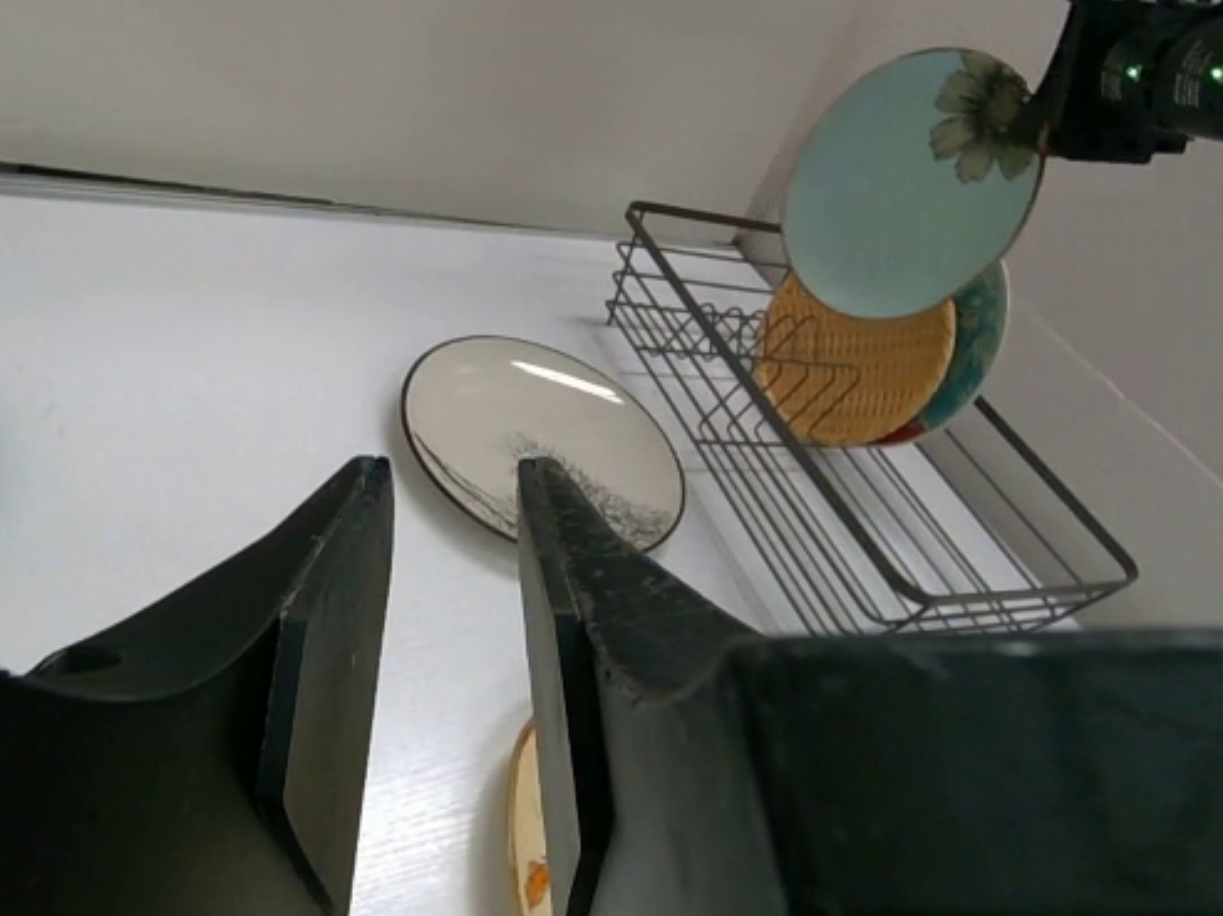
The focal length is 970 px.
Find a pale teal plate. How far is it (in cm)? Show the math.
Location: (914, 189)
Endpoints: (821, 300), (1007, 68)
Span in pixels = √((1007 − 821)² + (300 − 68)²) = 297 px
Physical span ≈ 18.3 cm
Depth = focal length × physical span / span in pixels = 970 × 18.3 / 297 = 59.8 cm
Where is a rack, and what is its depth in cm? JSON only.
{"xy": [953, 532], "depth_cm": 83.3}
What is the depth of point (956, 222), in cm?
61.1
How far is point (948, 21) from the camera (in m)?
0.924
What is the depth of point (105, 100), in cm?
72.4
